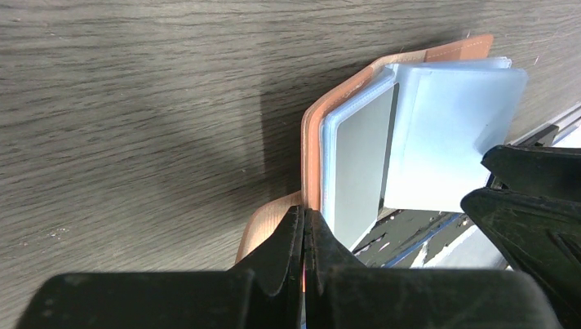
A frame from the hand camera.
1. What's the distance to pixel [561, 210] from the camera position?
about 13.4 cm
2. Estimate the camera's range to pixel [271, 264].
about 8.4 cm
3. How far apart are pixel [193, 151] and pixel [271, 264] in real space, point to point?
about 6.3 cm
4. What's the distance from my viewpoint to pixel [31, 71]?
about 9.1 cm
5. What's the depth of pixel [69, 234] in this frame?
about 11.5 cm
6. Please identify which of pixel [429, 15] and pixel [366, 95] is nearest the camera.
pixel [366, 95]
